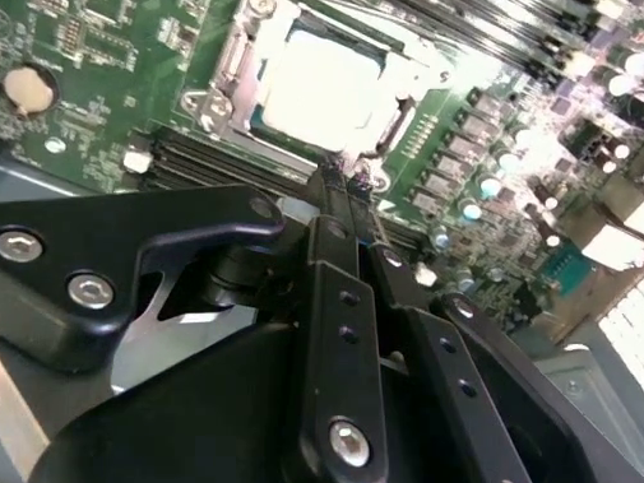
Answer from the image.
Please report the distance between the lens and pixel (154,140). In cm, please. 21.4 cm
How far do you reckon pixel (41,348) is from pixel (154,140) in cm? 16.2 cm
Given pixel (41,348) and pixel (66,133), return the one closer to the camera. Pixel (41,348)
Which is further off, pixel (355,389) or pixel (563,108)? Pixel (563,108)
what is distance of pixel (143,303) to the camera
In cm, please. 9.1 cm
If I'm looking through this camera, how far away is pixel (309,107) in cm? 21.2 cm
Calculate the distance from pixel (309,107) to pixel (66,133). In cm, please. 11.3 cm
